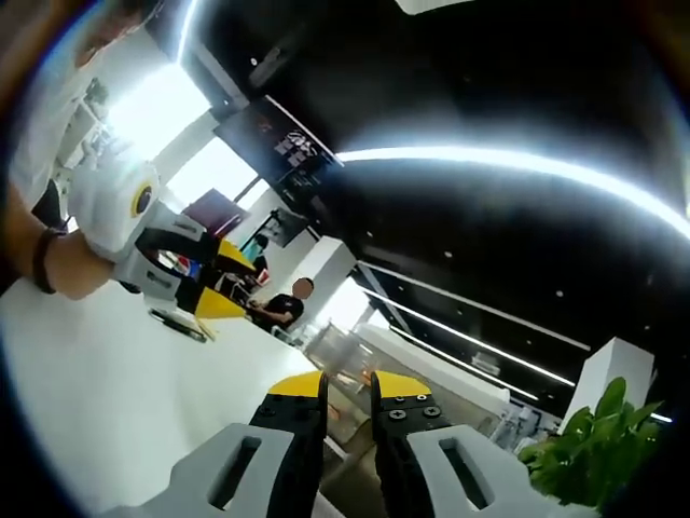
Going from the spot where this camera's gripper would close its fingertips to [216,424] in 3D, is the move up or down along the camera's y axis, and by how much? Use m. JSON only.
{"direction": "down", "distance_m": 0.139}

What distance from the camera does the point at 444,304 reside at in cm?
409.7

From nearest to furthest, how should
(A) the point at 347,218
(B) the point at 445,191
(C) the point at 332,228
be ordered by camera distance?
(B) the point at 445,191, (A) the point at 347,218, (C) the point at 332,228

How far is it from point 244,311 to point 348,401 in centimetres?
16.6

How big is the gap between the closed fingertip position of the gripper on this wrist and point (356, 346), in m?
0.120

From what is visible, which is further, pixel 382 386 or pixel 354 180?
pixel 354 180

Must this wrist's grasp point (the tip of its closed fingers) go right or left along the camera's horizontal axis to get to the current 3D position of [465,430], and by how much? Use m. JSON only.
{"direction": "right", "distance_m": 0.024}

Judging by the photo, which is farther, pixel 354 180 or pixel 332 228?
pixel 332 228

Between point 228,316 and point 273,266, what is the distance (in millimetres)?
4703

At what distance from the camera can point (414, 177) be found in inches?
96.79

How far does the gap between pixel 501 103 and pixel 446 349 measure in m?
5.463

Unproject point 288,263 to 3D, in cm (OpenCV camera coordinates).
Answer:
(-133.0, -7.9, 486.3)

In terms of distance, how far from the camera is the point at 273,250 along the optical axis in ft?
15.118

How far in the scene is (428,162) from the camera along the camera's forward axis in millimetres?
2174

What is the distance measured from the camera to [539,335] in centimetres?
265.4

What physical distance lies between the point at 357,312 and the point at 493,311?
337.3 cm

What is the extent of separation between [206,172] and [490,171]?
444.1cm

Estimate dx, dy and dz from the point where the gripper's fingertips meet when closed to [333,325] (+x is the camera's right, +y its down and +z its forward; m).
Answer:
(-0.030, 0.016, 0.145)

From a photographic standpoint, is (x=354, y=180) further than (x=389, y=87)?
Yes

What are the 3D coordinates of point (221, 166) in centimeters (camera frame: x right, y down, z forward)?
(-244.1, -192.6, 354.9)

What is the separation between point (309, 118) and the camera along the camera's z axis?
261.5 cm

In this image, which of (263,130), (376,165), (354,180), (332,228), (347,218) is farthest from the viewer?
(332,228)

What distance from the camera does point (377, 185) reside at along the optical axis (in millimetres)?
2942

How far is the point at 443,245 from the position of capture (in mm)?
2976

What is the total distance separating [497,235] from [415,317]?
3.339 meters

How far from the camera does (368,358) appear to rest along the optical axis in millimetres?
228

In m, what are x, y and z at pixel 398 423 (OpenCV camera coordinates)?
(0.017, 0.052, 0.062)
